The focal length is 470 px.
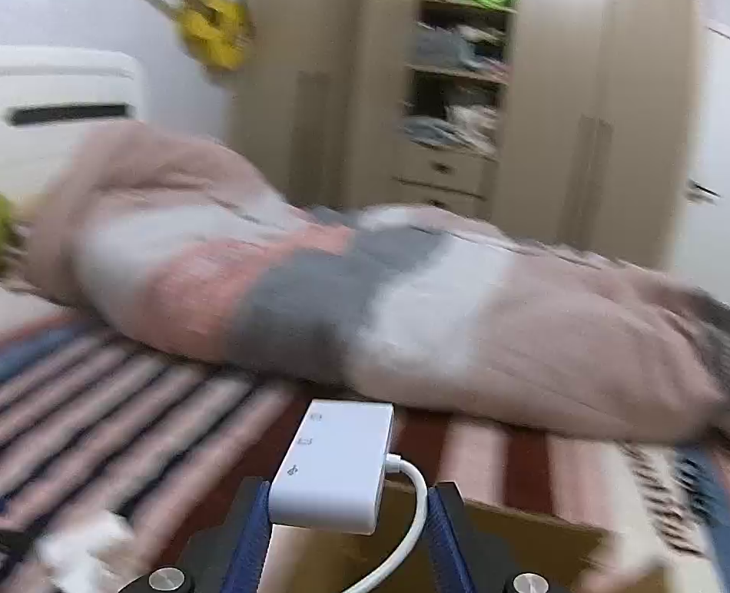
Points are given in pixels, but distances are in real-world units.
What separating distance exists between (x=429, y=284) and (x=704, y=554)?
518mm

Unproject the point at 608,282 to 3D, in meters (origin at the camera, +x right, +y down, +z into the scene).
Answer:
(0.441, -0.040, 0.782)

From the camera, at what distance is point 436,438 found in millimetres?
563

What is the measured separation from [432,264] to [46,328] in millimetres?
695

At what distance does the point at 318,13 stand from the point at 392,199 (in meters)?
0.987

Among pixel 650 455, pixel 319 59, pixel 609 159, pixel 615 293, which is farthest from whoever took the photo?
pixel 319 59

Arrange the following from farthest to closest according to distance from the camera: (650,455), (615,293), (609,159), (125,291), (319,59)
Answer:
(319,59), (609,159), (615,293), (125,291), (650,455)

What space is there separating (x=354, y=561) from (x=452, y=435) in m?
0.345

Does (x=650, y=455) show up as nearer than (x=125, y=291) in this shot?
Yes

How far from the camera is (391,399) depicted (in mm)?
611

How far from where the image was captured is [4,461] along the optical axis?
0.401 meters

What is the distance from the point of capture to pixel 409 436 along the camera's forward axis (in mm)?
560

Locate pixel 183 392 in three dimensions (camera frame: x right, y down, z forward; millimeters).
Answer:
(-245, 125, 596)

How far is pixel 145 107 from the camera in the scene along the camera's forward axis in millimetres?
1518

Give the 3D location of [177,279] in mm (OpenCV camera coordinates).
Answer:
(-270, -30, 652)

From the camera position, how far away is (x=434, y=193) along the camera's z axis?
2129 millimetres

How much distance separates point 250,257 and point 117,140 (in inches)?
17.12

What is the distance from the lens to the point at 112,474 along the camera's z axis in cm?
42.3

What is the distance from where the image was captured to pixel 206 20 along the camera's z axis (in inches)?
68.75

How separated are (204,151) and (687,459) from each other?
1.132m

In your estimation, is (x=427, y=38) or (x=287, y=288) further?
(x=427, y=38)

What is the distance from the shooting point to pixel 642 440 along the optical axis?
58.6 cm

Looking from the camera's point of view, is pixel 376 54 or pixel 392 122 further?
pixel 392 122
